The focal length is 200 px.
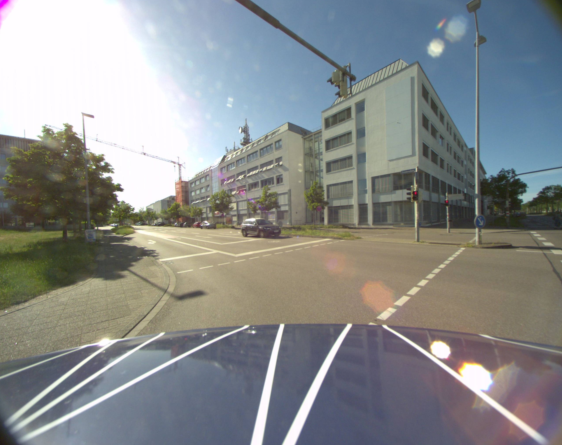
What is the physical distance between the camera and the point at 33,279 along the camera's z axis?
5961 millimetres

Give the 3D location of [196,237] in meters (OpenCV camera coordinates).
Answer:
(-9.11, 1.61, 21.62)

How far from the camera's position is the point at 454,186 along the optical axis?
127 feet

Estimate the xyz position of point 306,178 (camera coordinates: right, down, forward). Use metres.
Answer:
(5.23, -8.96, 41.29)

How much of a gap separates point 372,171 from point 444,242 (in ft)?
55.3

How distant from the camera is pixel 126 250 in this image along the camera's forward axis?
491 inches

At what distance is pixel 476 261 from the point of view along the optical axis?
22.5ft

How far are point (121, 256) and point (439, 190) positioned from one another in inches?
1498

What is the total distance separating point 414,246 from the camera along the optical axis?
34.0 feet

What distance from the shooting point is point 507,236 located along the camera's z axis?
13697 millimetres

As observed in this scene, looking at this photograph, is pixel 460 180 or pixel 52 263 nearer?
pixel 52 263

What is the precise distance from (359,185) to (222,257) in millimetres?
25074

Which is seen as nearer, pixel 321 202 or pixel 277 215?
pixel 321 202

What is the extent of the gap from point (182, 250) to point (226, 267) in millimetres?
6279

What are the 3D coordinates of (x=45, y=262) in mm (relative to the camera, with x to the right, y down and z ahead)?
(-8337, 1435, 7119)

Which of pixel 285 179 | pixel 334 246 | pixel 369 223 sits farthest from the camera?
pixel 285 179

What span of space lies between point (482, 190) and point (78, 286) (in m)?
41.2

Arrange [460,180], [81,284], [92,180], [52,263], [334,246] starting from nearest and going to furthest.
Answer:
[81,284]
[52,263]
[334,246]
[92,180]
[460,180]

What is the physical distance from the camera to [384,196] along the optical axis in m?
25.6

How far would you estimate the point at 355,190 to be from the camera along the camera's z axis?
93.3ft

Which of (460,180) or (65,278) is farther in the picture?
(460,180)

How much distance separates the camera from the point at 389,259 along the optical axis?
7.67 m

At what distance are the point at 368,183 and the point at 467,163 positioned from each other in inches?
1745
